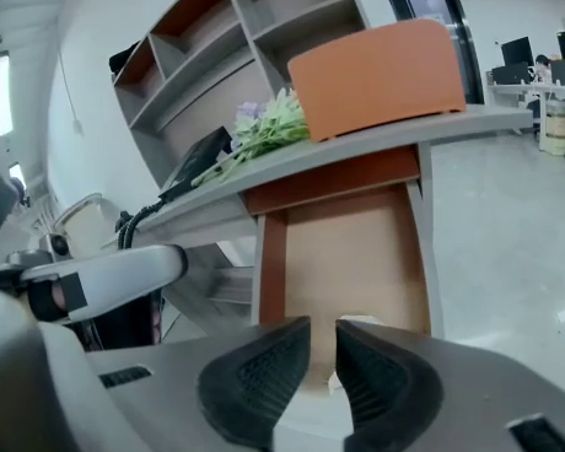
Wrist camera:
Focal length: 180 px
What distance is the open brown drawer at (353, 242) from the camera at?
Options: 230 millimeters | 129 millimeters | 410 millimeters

230 millimeters

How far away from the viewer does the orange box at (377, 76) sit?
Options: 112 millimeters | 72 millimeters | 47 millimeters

112 millimeters

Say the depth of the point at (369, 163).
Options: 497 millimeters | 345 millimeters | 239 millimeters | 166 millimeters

166 millimeters

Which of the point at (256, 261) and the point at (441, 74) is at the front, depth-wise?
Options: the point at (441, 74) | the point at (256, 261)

the point at (441, 74)

